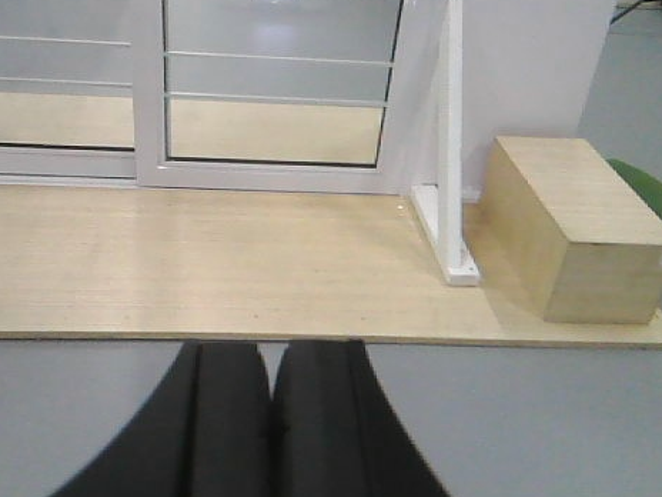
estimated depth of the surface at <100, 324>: 5 feet
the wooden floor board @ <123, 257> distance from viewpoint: 5 feet
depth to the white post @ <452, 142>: 5 feet
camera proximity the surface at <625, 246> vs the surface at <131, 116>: the surface at <625, 246>
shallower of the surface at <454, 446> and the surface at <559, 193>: the surface at <454, 446>
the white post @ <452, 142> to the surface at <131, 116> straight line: 3 feet
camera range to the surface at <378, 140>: 6 feet
